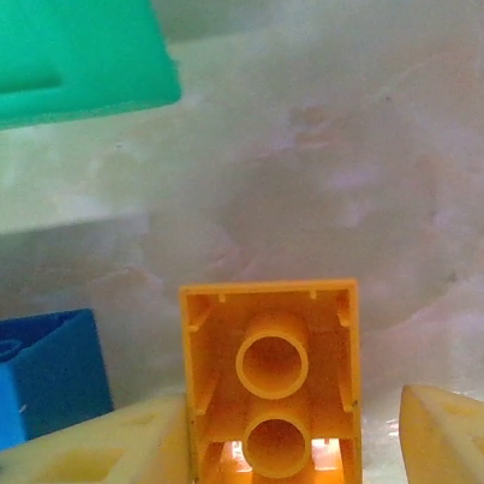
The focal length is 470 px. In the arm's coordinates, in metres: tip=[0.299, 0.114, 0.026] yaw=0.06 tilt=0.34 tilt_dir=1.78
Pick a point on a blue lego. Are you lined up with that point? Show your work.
Blue lego: at (10, 383)
Going straight down, the gripper lands at: (298, 410)
Offset right in the image ≈ -0.046 m
Offset up in the image ≈ 0.013 m
Image right, in the arm's axes = (cos(yaw), sin(yaw)) = (cos(0.06), sin(0.06)) = (0.998, 0.060)
Image up, in the arm's axes = (-sin(yaw), cos(yaw)) = (-0.060, 0.998)
Move = offset right * image right + offset up * image up = -0.046 * (0.998, 0.060) + 0.013 * (-0.060, 0.998) = (-0.047, 0.010) m
Goal = tip + move = (0.299, 0.114) + (-0.047, 0.010) = (0.252, 0.124) m
Length of the move = sqrt((-0.047)^2 + 0.010^2) = 0.048 m
Lined up (within 0.02 m)? 0.048 >= 0.02, so no
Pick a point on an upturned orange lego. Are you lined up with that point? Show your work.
Upturned orange lego: at (272, 359)
Going straight down, the gripper lands at: (298, 410)
Offset right in the image ≈ -0.004 m
Offset up in the image ≈ 0.011 m
Image right, in the arm's axes = (cos(yaw), sin(yaw)) = (cos(0.06), sin(0.06)) = (0.998, 0.060)
Image up, in the arm's axes = (-sin(yaw), cos(yaw)) = (-0.060, 0.998)
Move = offset right * image right + offset up * image up = -0.004 * (0.998, 0.060) + 0.011 * (-0.060, 0.998) = (-0.005, 0.011) m
Goal = tip + move = (0.299, 0.114) + (-0.005, 0.011) = (0.294, 0.125) m
Length of the move = sqrt((-0.005)^2 + 0.011^2) = 0.012 m
Lined up (within 0.02 m)? 0.012 < 0.02, so yes
